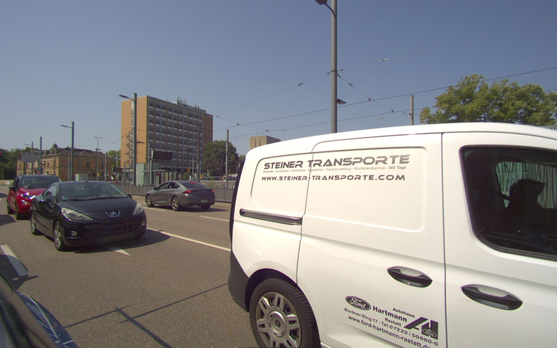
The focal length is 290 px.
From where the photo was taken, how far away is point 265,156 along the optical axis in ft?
8.50

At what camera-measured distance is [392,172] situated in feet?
5.88

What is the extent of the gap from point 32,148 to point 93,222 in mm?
70415

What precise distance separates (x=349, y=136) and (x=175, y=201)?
12748 millimetres

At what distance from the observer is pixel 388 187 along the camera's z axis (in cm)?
178

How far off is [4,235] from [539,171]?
34.5 feet

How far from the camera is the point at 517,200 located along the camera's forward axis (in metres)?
1.38

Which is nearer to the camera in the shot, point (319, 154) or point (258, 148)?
point (319, 154)

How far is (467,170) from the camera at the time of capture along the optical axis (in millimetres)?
1484

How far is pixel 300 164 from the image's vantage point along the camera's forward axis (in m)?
2.30

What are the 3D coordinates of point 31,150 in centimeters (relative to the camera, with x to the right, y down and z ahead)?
(-4931, -443, 5890)

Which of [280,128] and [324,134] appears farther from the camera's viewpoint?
[280,128]

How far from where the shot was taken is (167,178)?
4205 centimetres

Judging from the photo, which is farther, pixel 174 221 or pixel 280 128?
pixel 174 221

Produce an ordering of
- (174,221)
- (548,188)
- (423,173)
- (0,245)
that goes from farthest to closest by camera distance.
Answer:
(174,221) > (0,245) > (423,173) > (548,188)

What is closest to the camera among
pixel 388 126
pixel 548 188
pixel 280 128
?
pixel 548 188

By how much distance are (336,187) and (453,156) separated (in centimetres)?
74

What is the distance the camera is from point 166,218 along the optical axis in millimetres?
11133

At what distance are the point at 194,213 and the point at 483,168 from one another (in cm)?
1273

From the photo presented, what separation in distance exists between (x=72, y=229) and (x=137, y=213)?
1.26 m

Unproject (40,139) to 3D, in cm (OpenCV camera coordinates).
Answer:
(-4198, -592, 5208)

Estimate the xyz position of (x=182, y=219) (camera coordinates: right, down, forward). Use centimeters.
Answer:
(-337, 167, 1067)

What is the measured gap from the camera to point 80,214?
5.92 metres
